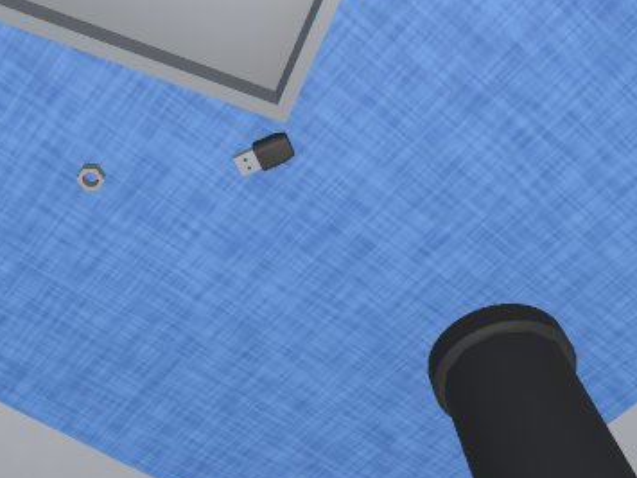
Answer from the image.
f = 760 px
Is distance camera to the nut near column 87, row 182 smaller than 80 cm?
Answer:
Yes
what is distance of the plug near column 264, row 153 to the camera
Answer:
Roughly 39.6 cm
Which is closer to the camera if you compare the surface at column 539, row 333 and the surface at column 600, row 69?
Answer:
The surface at column 600, row 69
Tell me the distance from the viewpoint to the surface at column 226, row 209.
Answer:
Roughly 42.3 cm
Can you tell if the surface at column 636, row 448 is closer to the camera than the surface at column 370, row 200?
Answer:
No
